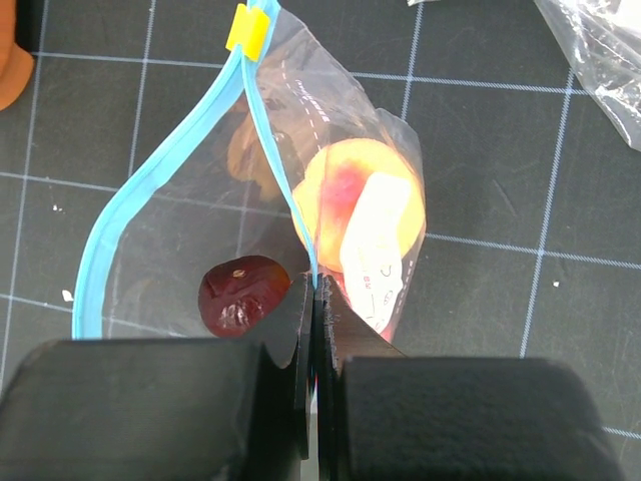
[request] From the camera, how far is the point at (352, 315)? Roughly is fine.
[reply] 10 cm.
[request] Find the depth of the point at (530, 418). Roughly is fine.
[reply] 3 cm.
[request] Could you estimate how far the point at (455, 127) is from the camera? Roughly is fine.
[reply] 27 cm.
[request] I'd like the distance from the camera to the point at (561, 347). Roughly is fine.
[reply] 26 cm.
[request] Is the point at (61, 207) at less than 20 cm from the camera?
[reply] No.
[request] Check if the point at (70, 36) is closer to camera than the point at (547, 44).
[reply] No.
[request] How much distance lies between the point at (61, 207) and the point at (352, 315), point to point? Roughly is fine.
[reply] 33 cm.
